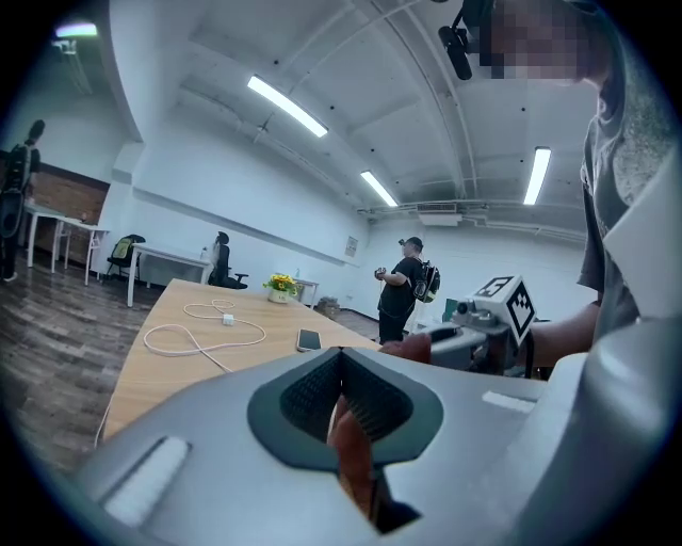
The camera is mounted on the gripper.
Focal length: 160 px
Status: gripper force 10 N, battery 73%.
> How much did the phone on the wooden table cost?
The photo can't show what the phone cost.
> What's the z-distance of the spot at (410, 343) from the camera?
0.16 m
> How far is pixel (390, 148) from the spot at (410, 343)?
3.34 m
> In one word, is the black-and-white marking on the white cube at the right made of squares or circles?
Squares
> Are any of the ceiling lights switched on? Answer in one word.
Yes
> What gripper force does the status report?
10 N
